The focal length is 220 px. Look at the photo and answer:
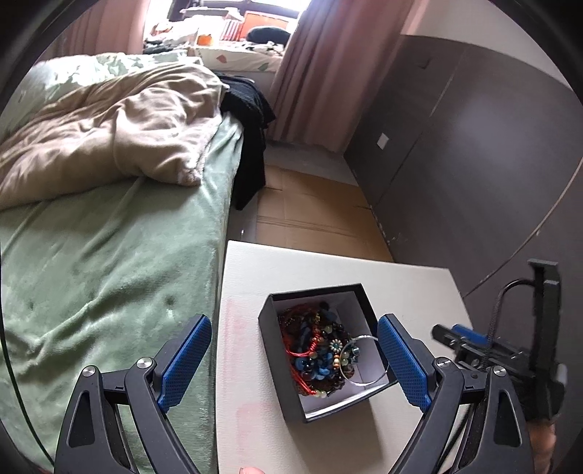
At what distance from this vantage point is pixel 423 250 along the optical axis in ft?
2.859

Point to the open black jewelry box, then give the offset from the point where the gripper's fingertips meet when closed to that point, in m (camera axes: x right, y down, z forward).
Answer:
(288,390), offset (-0.004, 0.076, 0.027)

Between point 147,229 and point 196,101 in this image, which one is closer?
point 147,229

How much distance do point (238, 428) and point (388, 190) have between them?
4.103ft

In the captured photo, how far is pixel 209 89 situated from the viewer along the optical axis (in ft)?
1.594

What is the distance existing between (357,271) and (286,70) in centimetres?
138.1

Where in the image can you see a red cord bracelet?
(305,354)

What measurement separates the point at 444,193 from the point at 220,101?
90.8 centimetres

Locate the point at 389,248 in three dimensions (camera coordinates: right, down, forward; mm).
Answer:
(505, -27, 1104)

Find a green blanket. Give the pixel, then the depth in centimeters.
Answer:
(109, 274), 20.1 centimeters

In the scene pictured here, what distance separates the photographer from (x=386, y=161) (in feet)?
3.804

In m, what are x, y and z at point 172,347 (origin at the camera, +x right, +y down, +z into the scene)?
(-0.051, 0.040, 0.079)

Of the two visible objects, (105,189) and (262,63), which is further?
(262,63)

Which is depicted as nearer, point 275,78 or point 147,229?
point 147,229

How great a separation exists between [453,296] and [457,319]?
0.173ft

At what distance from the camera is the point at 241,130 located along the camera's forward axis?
0.598 metres

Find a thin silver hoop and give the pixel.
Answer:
(363,359)

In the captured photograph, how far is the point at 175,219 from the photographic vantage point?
0.285 metres

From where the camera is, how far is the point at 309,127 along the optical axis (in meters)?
1.420

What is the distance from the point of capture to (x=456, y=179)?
695 mm

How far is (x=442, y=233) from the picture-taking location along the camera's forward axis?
30.35 inches
